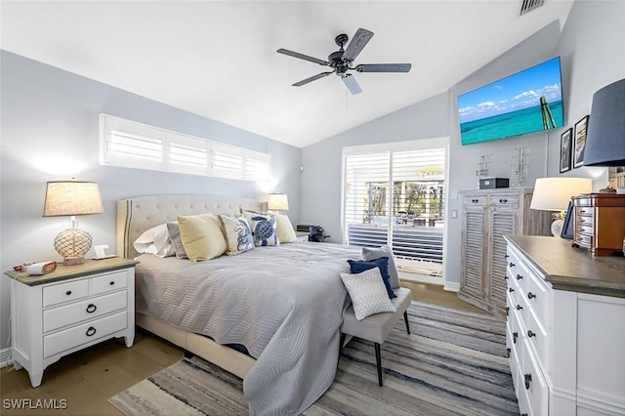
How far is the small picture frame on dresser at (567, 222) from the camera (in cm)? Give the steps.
Edges: (570, 201), (568, 239)
Real size ≈ 25.6 cm
Apparent size = √((570 − 568)² + (239 − 201)²) = 38 px
Focal length ≈ 270 px
Depth = focal length × real size ÷ apparent size = 270 × 25.6 ÷ 38 = 181.9 cm
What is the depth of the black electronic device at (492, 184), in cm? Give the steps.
Edges: (478, 183), (509, 182)
Real size ≈ 38.6 cm
Apparent size = √((509 − 478)² + (183 − 182)²) = 31 px
Depth = focal length × real size ÷ apparent size = 270 × 38.6 ÷ 31 = 336.2 cm
